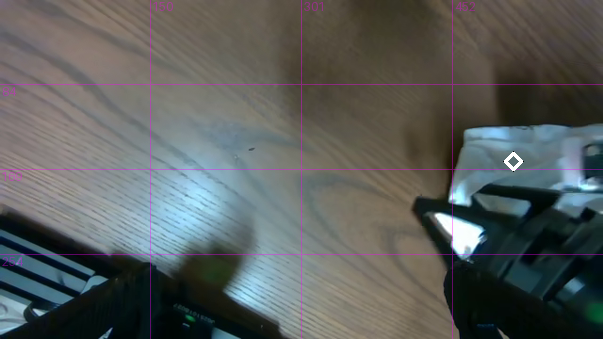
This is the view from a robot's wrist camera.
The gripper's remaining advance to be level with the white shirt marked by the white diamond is 0.208 m.
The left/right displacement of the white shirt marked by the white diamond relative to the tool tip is 0.213 m right.
